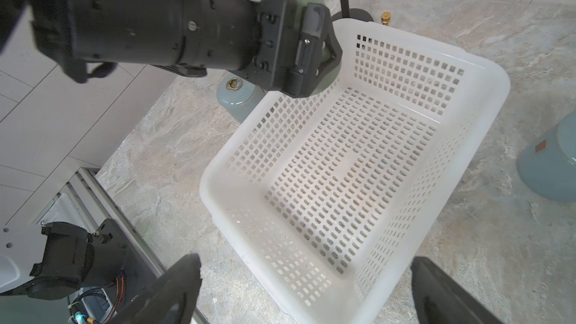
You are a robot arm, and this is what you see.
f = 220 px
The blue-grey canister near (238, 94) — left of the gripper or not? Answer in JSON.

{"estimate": true}

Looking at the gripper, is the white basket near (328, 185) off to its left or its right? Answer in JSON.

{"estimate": "right"}

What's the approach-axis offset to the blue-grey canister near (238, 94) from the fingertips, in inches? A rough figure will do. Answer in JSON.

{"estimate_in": 12}

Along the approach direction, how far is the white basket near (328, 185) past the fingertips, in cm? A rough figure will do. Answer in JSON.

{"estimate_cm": 23}

